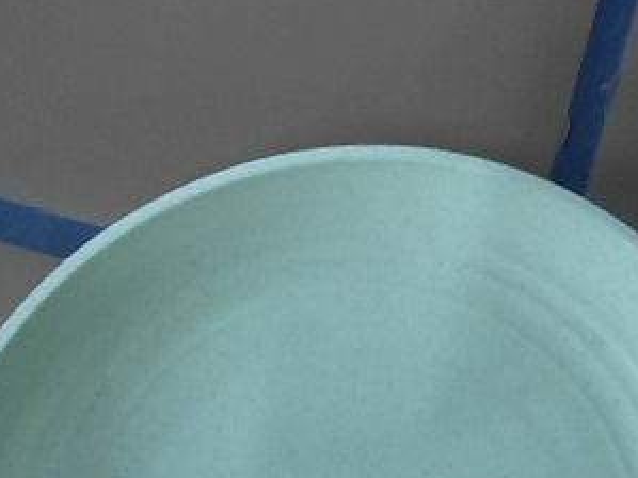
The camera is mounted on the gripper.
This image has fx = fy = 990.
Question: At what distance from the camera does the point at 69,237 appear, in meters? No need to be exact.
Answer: approximately 0.23m

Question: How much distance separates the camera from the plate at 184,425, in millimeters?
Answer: approximately 226mm

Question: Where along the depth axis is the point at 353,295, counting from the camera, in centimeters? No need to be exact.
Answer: approximately 23cm

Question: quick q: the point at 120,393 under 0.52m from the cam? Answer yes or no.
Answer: yes

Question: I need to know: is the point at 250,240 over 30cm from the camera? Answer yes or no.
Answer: no

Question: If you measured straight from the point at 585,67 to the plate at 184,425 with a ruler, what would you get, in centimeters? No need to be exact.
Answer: approximately 13cm

